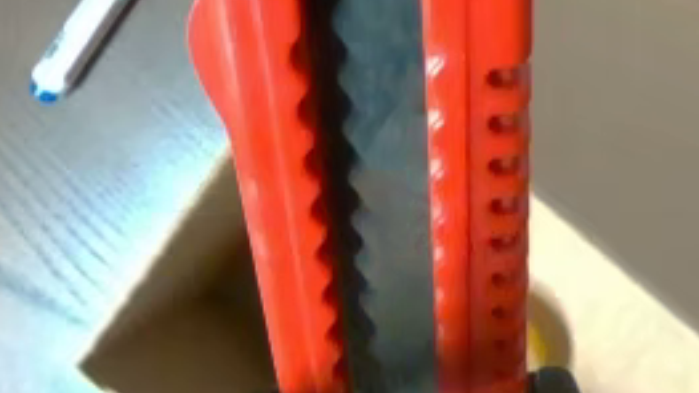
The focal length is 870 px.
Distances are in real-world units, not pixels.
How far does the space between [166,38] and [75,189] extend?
0.081 metres

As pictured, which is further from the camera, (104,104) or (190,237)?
(104,104)

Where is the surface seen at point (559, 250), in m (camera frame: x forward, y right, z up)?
(0.326, 0.080, -0.020)

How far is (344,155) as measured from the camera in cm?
6.8

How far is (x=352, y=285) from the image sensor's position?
7.4 centimetres

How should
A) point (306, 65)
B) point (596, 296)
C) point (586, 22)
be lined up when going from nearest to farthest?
point (306, 65)
point (586, 22)
point (596, 296)

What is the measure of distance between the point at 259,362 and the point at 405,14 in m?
0.310

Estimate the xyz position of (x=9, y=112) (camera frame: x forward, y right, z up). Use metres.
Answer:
(0.394, -0.152, 0.038)

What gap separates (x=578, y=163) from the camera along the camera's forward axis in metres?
0.238

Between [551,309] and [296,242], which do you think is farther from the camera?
[551,309]

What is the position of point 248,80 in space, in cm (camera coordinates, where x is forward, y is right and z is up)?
(6.3, -0.7, 0.8)

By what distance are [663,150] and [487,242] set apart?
19.7 cm

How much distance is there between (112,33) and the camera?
372 millimetres

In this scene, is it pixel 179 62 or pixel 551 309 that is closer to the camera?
pixel 551 309

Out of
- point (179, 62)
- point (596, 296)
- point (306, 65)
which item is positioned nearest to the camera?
point (306, 65)

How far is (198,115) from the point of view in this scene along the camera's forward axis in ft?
1.197

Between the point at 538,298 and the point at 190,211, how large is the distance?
0.142 m

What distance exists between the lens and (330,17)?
2.47 inches

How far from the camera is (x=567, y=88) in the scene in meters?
0.250

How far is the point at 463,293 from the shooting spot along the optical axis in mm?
71

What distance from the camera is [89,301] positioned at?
397 mm

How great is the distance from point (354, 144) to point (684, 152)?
20.6 cm
